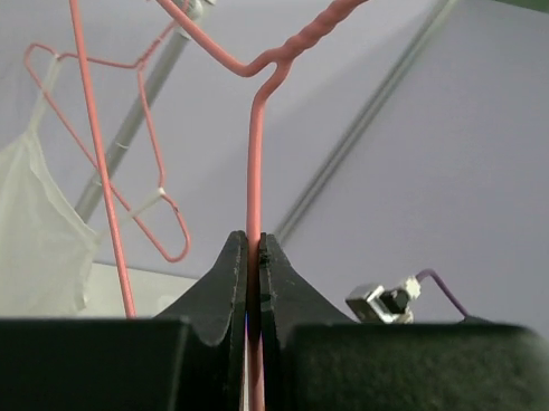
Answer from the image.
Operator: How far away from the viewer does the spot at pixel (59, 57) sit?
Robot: about 62 cm
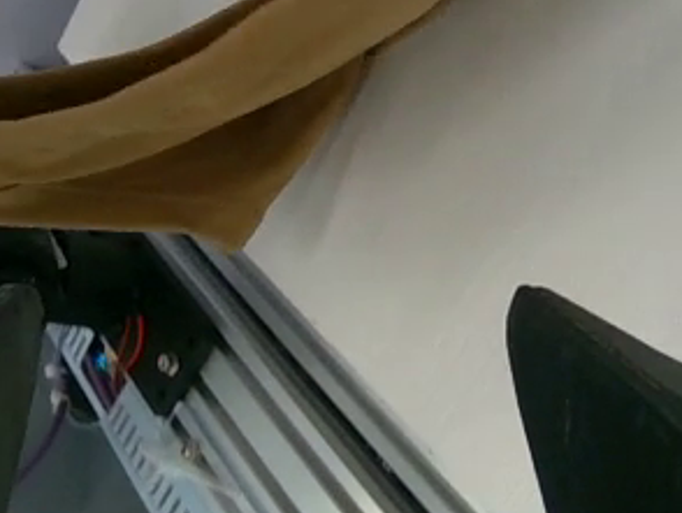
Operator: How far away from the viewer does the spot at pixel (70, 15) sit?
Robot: about 81 cm
